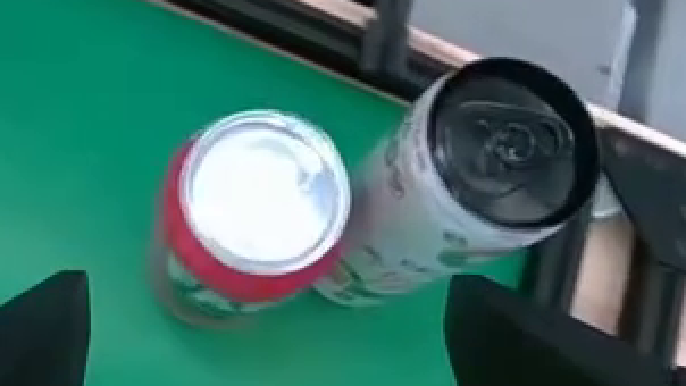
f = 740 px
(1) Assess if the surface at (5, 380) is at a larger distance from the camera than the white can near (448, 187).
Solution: No
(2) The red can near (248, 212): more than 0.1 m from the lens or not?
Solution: Yes
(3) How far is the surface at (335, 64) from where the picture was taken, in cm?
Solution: Around 40.0 cm
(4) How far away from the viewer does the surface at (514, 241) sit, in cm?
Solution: Around 23.2 cm
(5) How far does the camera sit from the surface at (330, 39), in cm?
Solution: Around 39.0 cm
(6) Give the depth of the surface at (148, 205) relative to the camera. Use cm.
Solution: Around 35.1 cm
